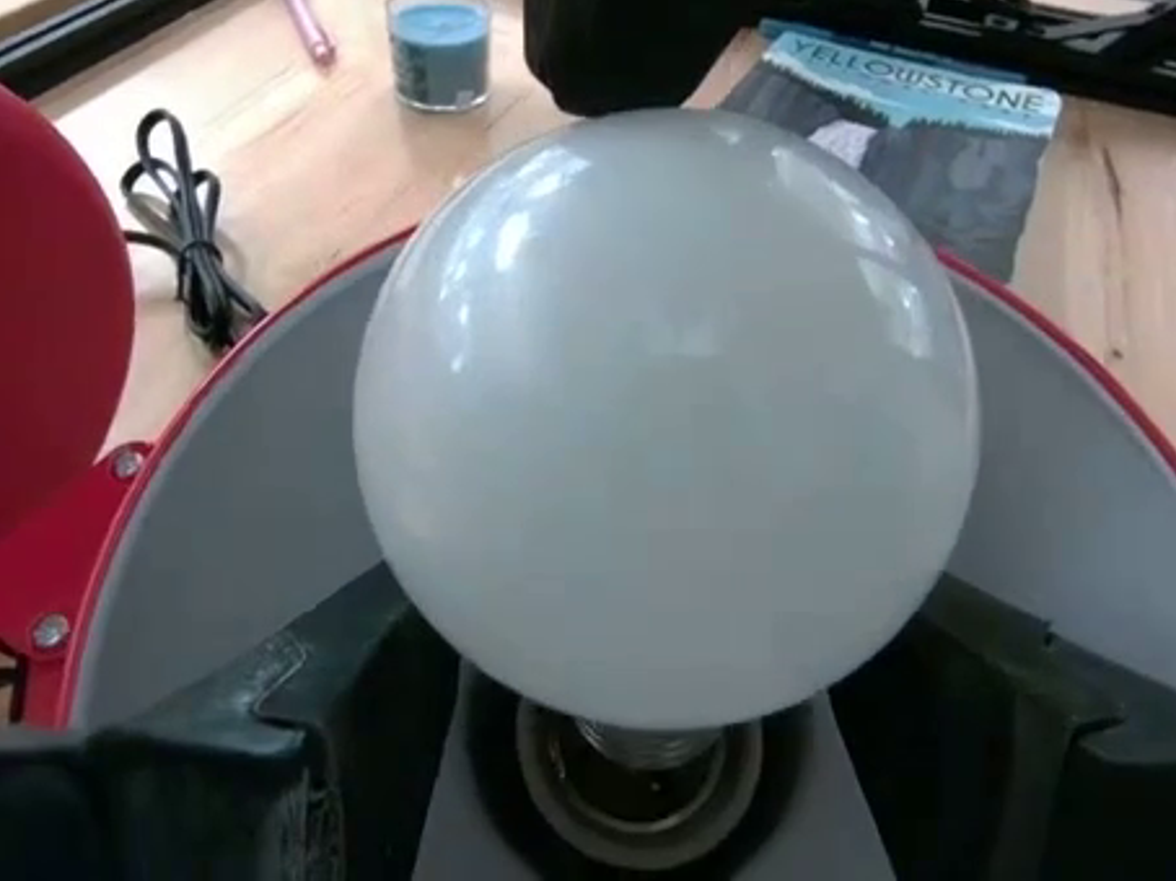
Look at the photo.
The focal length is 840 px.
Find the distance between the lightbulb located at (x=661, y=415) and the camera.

I'd estimate 66 mm.

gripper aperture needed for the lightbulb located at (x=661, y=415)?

My estimate is 53 mm.

